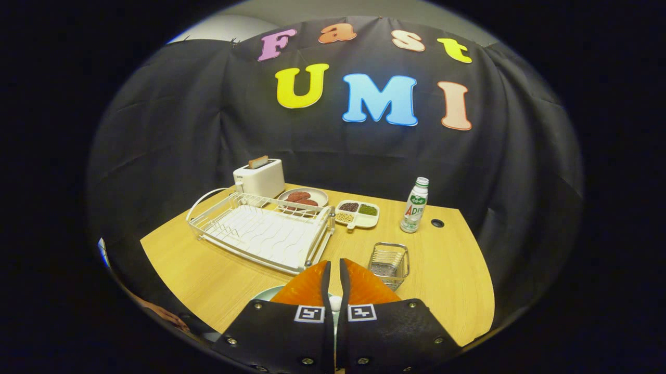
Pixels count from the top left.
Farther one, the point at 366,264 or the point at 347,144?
the point at 347,144

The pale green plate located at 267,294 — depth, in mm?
approx. 238mm

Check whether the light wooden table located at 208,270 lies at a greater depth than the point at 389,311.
yes

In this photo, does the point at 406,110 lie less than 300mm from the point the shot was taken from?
no

